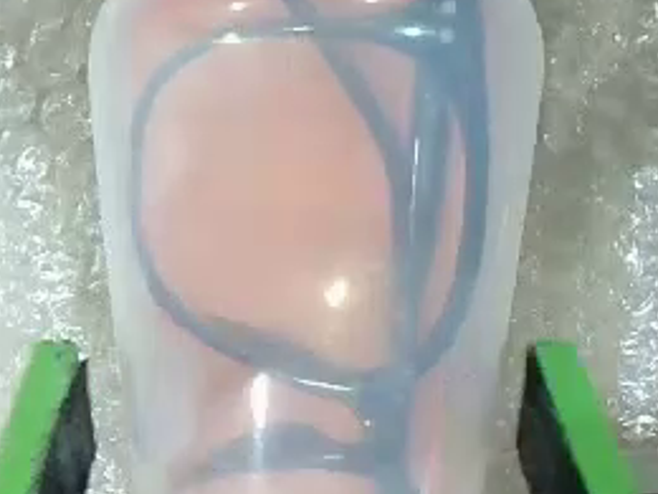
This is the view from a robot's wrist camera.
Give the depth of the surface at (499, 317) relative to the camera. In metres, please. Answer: 0.140m
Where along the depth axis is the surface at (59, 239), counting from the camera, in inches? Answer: 5.9in
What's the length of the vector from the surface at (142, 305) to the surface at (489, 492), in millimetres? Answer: 91mm
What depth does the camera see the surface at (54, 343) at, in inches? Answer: 5.6in
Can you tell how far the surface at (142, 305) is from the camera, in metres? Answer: 0.136m
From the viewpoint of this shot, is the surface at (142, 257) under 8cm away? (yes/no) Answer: no
